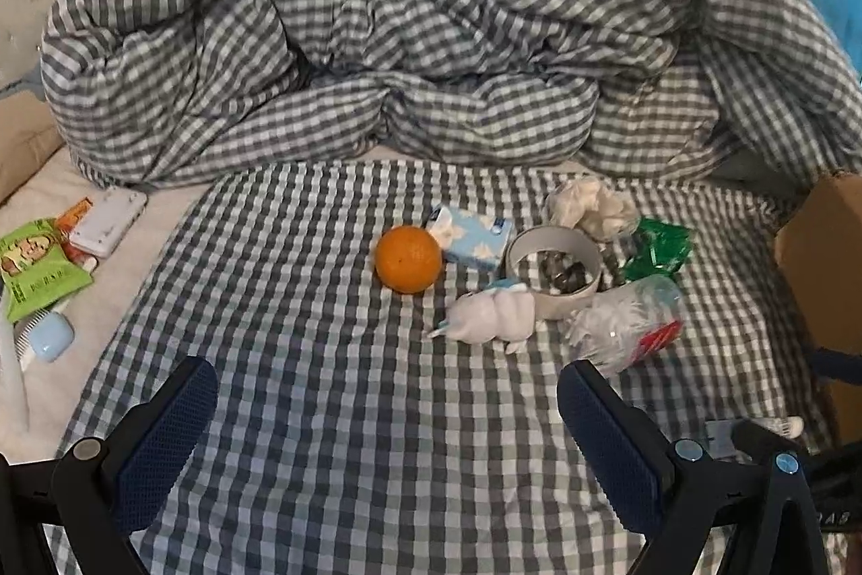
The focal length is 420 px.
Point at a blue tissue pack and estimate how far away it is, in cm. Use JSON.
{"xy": [471, 239], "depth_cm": 36.2}
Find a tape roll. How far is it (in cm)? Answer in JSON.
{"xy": [542, 239], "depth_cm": 36.3}
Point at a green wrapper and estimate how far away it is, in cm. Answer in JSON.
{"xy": [37, 272], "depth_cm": 31.6}
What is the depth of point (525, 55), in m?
0.406
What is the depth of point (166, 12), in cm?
32.6
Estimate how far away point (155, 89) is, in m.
0.363
